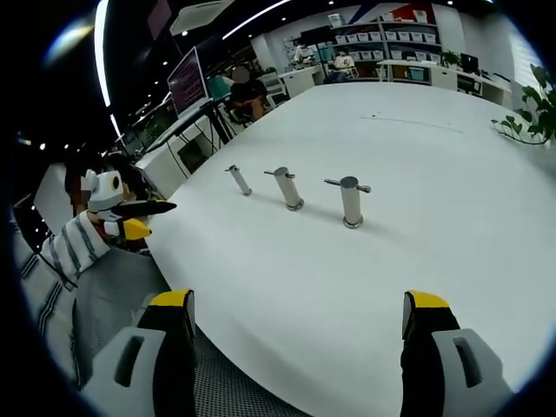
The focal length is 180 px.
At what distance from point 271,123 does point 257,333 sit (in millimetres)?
633

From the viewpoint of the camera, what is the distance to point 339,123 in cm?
43.8

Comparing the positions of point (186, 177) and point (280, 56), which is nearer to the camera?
point (186, 177)

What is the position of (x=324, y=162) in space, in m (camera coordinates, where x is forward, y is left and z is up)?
(0.332, -0.065, 0.093)

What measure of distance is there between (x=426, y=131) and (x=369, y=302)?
0.395 metres

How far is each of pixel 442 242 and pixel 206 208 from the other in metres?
0.412

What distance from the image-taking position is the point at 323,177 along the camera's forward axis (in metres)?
0.303

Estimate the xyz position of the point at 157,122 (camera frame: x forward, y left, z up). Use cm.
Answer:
(374.0, 372.1, 256.1)

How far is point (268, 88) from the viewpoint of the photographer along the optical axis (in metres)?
2.927

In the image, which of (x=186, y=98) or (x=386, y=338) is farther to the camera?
(x=186, y=98)

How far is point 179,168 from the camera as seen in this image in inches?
68.77

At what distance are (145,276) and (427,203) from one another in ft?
1.642

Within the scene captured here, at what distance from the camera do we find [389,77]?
3037 mm

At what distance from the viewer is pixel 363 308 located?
0.152 metres

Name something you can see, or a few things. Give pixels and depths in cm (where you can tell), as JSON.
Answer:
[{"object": "thin cotter pin", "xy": [334, 184]}, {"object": "white tabletop", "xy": [417, 156], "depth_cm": 26.4}]

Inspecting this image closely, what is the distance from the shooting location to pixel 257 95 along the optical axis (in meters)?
2.055

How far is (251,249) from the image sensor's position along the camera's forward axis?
0.249 metres

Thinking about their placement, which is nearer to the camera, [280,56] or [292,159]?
[292,159]
